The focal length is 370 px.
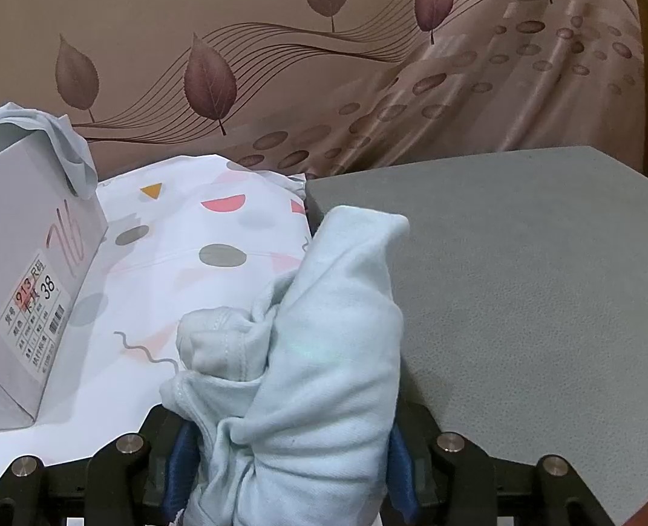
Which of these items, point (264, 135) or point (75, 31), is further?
point (264, 135)

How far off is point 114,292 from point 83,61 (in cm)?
28.3

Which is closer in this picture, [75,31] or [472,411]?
[472,411]

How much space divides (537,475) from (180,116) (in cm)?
43.8

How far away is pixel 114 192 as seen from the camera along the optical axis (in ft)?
1.175

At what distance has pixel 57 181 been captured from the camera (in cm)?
20.9

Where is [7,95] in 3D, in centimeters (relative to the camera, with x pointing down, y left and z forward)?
(-20.1, 35.7, 28.2)

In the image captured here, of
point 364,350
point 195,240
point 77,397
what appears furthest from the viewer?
point 195,240

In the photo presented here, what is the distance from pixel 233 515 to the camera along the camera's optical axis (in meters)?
0.080

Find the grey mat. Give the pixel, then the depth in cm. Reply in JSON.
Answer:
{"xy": [544, 288], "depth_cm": 22.6}

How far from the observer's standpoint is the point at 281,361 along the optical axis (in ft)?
0.287

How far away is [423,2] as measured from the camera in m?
0.352

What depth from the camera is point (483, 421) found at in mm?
156

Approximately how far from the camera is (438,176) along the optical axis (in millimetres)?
387

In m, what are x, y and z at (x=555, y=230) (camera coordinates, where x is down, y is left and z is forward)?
(-0.030, -0.204, 0.282)

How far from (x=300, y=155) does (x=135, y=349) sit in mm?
352

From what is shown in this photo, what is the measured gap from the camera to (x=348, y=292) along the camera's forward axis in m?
0.093

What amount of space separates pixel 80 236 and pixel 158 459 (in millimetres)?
229

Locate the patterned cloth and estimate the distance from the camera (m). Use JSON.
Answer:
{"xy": [195, 251], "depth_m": 0.239}
